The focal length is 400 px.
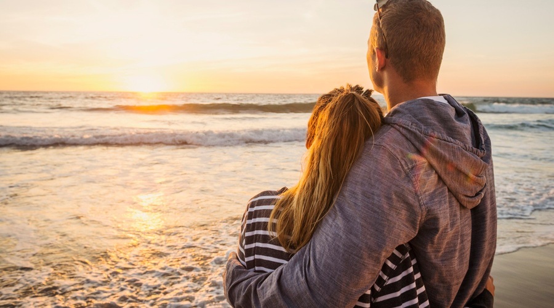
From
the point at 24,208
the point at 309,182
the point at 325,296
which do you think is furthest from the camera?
the point at 24,208

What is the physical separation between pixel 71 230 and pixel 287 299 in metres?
4.51

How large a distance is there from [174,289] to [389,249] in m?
2.85

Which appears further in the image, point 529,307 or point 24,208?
point 24,208

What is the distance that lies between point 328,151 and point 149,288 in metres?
2.88

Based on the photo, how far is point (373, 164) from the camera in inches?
49.8

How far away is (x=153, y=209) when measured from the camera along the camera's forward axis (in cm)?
589

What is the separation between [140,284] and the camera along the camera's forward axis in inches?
146

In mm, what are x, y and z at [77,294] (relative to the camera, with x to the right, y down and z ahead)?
(-1744, 1232, 3492)

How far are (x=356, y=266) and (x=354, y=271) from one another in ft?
0.07

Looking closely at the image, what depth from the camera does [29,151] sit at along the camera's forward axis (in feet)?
36.3

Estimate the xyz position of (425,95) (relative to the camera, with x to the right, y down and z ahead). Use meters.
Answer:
(0.59, -0.23, 1.57)

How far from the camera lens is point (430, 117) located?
4.46ft

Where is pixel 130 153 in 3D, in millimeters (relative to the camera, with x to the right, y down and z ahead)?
(-4130, -26, 11266)

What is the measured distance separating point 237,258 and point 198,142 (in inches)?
482

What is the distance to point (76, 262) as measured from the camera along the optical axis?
4.11 meters

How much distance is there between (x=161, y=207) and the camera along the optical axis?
5.94 meters

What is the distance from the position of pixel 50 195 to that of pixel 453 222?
21.7 ft

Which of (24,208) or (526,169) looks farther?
(526,169)

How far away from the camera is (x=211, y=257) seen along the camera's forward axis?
4297 millimetres

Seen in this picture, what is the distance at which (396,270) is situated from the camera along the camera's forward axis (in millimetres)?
1396

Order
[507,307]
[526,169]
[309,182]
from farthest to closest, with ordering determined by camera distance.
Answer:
[526,169] > [507,307] > [309,182]

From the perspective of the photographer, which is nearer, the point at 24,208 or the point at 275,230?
the point at 275,230
